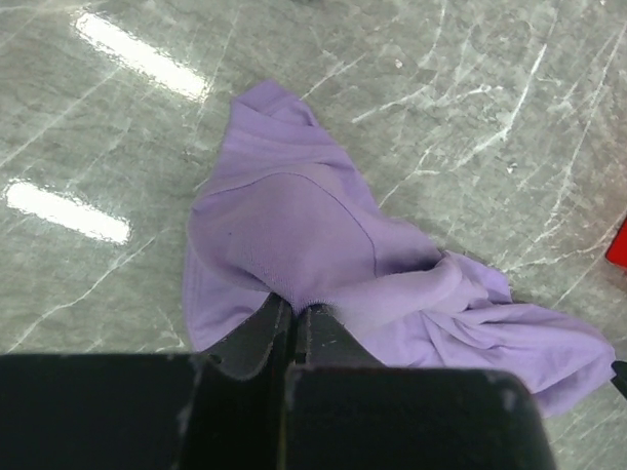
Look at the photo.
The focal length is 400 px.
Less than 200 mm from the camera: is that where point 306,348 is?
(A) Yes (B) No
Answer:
(A)
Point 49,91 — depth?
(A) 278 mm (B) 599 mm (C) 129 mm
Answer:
(A)
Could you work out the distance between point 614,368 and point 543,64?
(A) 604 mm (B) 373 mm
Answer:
(B)
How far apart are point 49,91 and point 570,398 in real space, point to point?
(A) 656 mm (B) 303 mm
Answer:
(A)
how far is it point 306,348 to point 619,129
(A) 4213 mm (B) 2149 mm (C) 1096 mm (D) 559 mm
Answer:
(D)
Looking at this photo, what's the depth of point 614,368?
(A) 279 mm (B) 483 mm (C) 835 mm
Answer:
(B)
